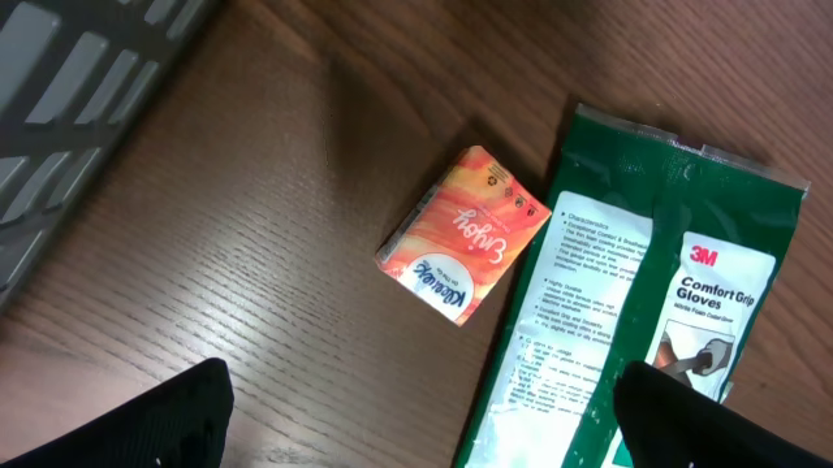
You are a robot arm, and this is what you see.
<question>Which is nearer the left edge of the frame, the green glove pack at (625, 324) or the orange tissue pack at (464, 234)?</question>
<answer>The orange tissue pack</answer>
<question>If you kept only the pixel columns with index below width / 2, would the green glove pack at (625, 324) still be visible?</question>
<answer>No</answer>
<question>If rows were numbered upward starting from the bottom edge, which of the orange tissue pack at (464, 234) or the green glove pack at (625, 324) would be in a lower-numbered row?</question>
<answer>The green glove pack</answer>
